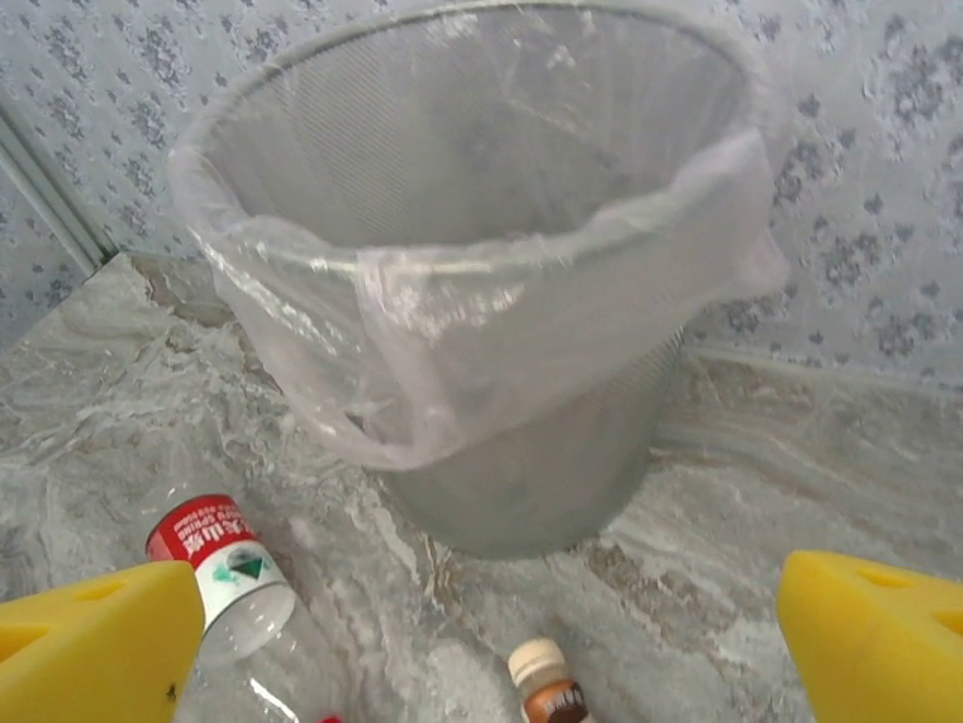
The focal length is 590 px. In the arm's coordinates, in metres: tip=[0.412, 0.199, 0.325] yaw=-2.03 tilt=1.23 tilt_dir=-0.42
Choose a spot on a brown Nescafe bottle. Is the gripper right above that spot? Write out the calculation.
Brown Nescafe bottle: pixel (552, 696)
Where the gripper would land: below the image
Error right in the image: about 0.005 m
Error up in the image: about 0.054 m
Image right, in the arm's axes = (cos(yaw), sin(yaw)) = (cos(-2.03), sin(-2.03)) = (-0.443, -0.896)
Image up, in the arm's axes = (-sin(yaw), cos(yaw)) = (0.896, -0.443)
Move = error right * image right + error up * image up = 0.005 * (-0.443, -0.896) + 0.054 * (0.896, -0.443) = (0.046, -0.028) m
Goal = tip + move = (0.412, 0.199) + (0.046, -0.028) = (0.458, 0.171) m
Distance to move = sqrt(0.046^2 + (-0.028)^2) = 0.054 m
Lined up (within 0.02 m)? 0.054 >= 0.02, so no
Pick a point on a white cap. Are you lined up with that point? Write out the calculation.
White cap: pixel (539, 654)
Where the gripper would land: below the image
Error right in the image: about -0.001 m
Error up in the image: about 0.077 m
Image right, in the arm's axes = (cos(yaw), sin(yaw)) = (cos(-2.03), sin(-2.03)) = (-0.443, -0.896)
Image up, in the arm's axes = (-sin(yaw), cos(yaw)) = (0.896, -0.443)
Move = error right * image right + error up * image up = -0.001 * (-0.443, -0.896) + 0.077 * (0.896, -0.443) = (0.069, -0.033) m
Goal = tip + move = (0.412, 0.199) + (0.069, -0.033) = (0.481, 0.166) m
Distance to move = sqrt(0.069^2 + (-0.033)^2) = 0.076 m
Lined up (within 0.02 m)? 0.076 >= 0.02, so no
